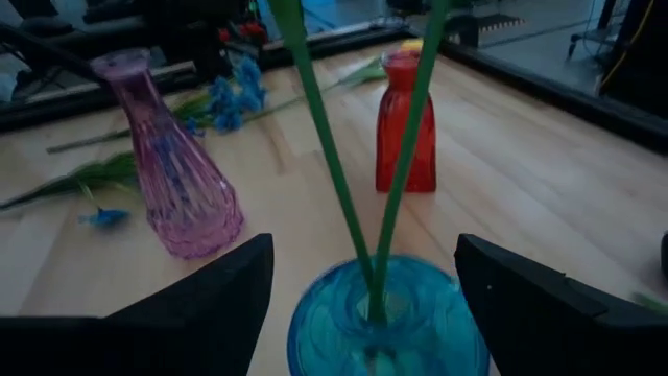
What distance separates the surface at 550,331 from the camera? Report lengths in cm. I'd say 6.7 centimetres.
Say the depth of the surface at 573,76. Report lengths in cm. The depth is 225.3 centimetres.
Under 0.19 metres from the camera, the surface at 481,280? Yep.
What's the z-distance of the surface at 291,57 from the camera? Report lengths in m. 0.595 metres.
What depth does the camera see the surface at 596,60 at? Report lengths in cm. 237.3 centimetres.
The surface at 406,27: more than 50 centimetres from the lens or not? Yep.
